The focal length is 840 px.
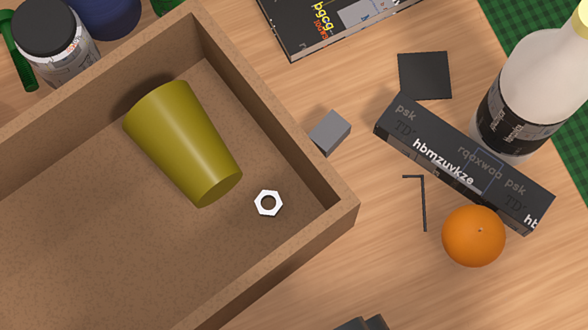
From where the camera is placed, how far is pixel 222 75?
897 mm

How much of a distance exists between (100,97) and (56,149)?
81 mm

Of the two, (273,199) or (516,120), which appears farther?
(273,199)

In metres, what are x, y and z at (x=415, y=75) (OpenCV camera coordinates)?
(0.133, -0.098, 0.915)

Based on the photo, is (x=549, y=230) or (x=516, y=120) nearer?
(x=516, y=120)

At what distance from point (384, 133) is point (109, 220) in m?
0.302

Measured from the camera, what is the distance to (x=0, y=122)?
0.911 m

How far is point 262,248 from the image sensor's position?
0.870 metres

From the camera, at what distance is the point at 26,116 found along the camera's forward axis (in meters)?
0.786

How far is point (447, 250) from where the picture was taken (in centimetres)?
83.6

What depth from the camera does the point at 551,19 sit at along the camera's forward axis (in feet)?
5.944

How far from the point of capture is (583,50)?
64.1 centimetres

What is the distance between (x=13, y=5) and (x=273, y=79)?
30.7 cm

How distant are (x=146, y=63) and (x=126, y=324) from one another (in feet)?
0.868

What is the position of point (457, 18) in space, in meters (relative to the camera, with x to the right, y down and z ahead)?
(0.182, -0.163, 0.936)

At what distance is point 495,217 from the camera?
0.827m

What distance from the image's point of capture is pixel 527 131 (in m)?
0.772

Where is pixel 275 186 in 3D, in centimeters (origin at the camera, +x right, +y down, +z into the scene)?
(-1.9, 2.3, 88.6)

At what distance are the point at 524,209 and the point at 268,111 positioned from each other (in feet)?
0.907

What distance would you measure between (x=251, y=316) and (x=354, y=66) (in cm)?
29.3
